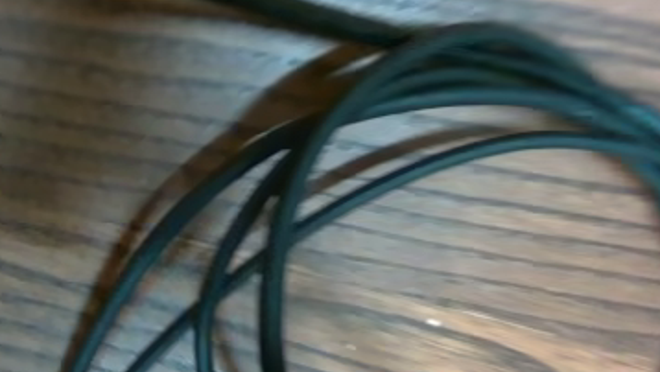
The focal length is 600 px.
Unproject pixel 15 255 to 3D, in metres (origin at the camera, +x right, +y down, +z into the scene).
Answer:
(-0.062, 0.014, 0.111)

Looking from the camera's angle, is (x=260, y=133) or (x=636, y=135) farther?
(x=636, y=135)

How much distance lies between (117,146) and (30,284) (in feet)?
0.11

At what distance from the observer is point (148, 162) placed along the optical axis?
0.373 ft

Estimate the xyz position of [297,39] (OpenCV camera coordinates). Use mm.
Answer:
(-7, -28, 116)

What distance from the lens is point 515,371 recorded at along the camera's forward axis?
0.481 ft

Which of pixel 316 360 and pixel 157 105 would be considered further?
pixel 316 360

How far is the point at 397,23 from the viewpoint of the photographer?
121 mm

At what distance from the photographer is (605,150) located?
0.14 meters

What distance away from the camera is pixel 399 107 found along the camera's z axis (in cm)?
12.4

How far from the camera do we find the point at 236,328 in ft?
0.41

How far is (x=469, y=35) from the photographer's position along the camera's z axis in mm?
124

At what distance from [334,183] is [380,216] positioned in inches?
0.50

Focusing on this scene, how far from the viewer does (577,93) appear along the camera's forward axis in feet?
0.44

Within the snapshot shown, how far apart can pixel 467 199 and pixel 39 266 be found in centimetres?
9.0

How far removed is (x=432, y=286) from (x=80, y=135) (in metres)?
0.08

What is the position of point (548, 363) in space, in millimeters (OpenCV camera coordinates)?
(51, 42, 148)

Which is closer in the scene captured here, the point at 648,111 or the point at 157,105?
the point at 157,105

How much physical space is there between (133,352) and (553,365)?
0.321 feet

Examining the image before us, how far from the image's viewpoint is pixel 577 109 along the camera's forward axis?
134mm

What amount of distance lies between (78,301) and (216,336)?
3.0cm
